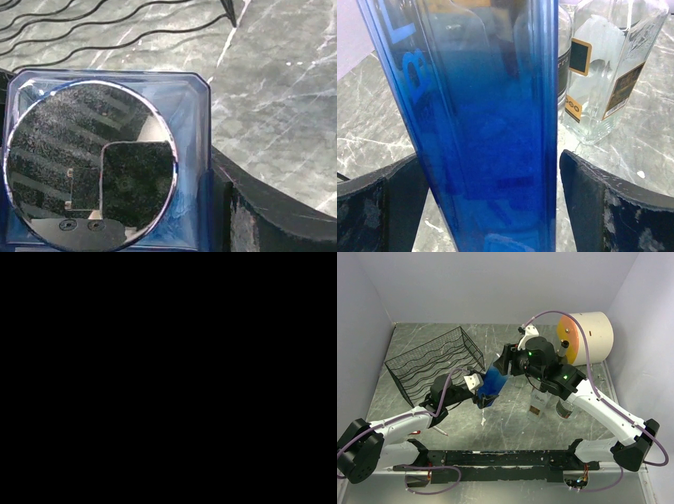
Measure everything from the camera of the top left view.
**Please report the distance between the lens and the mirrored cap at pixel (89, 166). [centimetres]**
10.6 cm.

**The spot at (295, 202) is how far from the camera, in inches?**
3.7 in.

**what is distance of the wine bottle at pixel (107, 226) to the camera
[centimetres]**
10.3 cm.

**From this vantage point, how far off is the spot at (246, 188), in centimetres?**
9.9 cm.

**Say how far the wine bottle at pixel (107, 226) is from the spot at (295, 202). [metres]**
0.045 m.

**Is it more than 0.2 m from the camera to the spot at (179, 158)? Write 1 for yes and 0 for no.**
0

